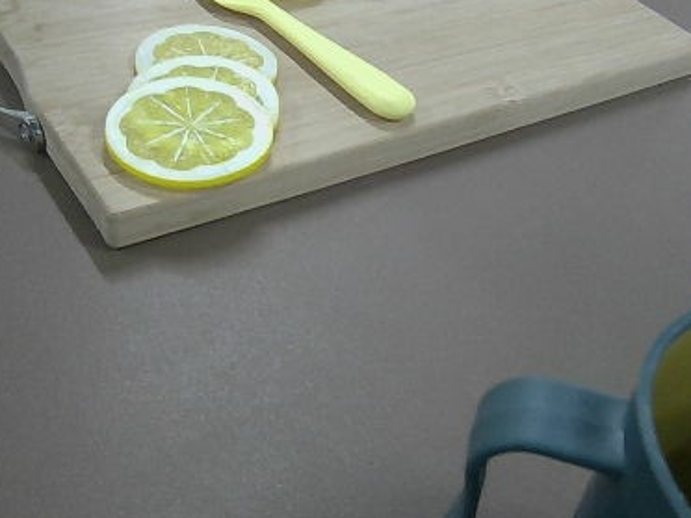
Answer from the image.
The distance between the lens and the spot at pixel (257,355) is 272 mm.
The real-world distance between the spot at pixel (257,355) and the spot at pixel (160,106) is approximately 105 mm.
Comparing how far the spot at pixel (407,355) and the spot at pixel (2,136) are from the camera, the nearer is the spot at pixel (407,355).
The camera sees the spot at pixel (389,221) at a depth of 328 mm.
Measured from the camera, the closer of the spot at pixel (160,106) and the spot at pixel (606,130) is the spot at pixel (160,106).
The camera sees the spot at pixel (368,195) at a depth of 337 mm.
